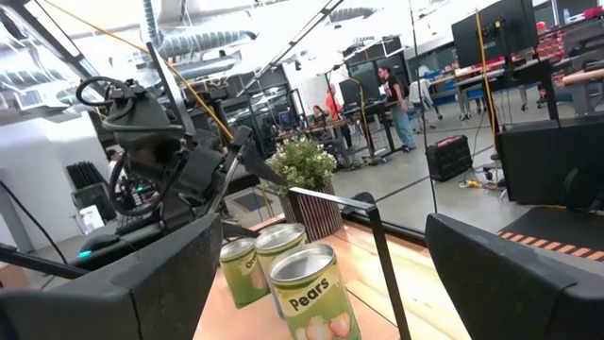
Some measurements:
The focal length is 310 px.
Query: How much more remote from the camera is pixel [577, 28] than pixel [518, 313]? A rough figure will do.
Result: Around 2.4 m, I think.
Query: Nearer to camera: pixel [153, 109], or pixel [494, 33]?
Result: Pixel [153, 109] is closest.
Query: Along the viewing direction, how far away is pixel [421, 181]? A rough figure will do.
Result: Roughly 3.3 m.
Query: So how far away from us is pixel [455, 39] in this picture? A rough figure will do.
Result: Estimated at 2.8 m.
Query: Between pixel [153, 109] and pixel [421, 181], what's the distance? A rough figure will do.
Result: 3.3 m
